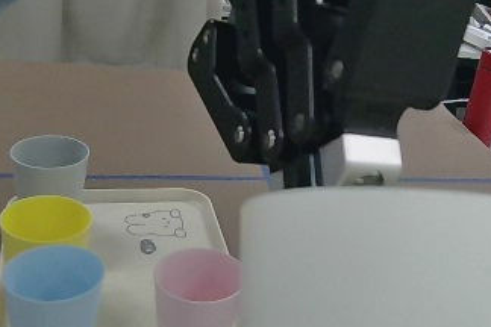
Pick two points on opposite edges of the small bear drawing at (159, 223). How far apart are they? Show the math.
True size ≈ 6.1 cm
Edges: (126, 223), (182, 223)
Size in the image = 182 − 126 = 56 px
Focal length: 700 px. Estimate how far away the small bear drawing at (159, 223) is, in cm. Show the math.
Depth = focal length × true size / size in the image = 700 × 6.1 / 56 = 76.2 cm
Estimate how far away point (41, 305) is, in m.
0.523
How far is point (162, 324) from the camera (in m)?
0.585
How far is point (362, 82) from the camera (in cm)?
16.8
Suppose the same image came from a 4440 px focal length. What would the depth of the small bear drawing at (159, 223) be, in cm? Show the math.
Depth = focal length × true size / size in the image = 4440 × 6.1 / 56 = 483.6 cm
